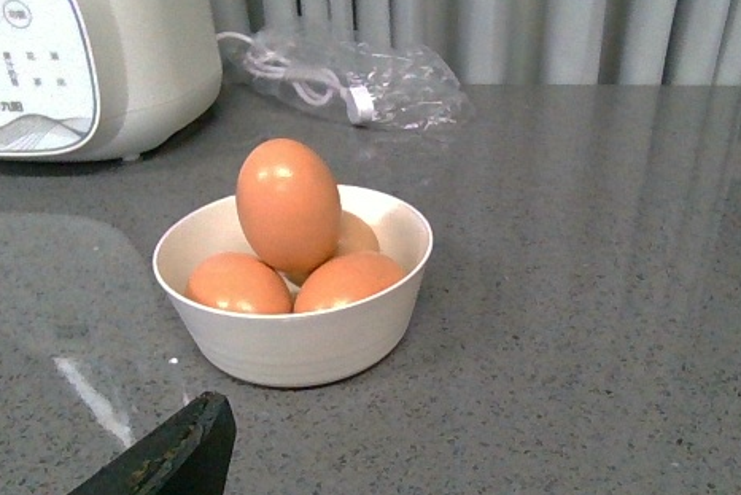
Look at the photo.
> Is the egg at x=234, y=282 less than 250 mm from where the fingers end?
yes
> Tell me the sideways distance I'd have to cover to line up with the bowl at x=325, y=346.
46 mm left, approximately.
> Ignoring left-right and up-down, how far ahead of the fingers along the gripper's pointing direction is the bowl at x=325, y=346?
118 mm or so.
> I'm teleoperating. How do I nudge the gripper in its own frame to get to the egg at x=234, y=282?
Move the gripper 85 mm left, 62 mm down and 142 mm forward.
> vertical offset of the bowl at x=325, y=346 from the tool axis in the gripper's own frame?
Go 76 mm down.
